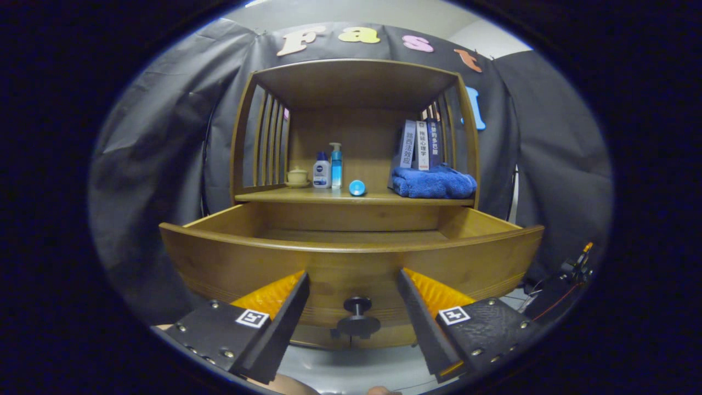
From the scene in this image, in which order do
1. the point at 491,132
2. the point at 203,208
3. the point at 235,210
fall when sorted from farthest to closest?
the point at 491,132
the point at 203,208
the point at 235,210

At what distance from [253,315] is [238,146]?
1.339ft

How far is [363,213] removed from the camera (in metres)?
0.451

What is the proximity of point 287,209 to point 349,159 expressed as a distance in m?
0.348

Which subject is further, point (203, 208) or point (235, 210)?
point (203, 208)

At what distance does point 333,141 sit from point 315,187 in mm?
235

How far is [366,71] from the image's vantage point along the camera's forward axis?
1.165ft

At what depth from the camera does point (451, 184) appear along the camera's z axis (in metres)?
0.320

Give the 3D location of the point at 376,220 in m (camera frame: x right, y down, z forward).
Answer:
(0.053, 0.047, 0.457)

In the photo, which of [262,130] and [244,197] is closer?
[244,197]

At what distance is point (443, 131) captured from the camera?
1.478ft

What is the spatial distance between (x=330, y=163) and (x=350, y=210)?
28.9cm

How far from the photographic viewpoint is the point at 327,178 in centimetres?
59.9

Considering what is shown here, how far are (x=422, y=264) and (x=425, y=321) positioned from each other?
0.079 m

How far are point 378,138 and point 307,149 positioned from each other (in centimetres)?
28.6

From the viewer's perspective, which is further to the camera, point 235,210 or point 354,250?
point 235,210

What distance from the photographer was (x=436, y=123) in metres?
0.473

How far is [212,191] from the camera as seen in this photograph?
60.4 centimetres

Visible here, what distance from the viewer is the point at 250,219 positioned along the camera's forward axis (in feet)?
1.161

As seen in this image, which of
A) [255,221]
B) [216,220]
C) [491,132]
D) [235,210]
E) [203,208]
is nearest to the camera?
[216,220]

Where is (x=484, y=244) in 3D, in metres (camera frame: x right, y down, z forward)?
(0.132, 0.047, 0.145)

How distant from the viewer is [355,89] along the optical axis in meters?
0.466

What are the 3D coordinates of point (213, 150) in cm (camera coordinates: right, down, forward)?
(-63.6, -28.0, 57.2)
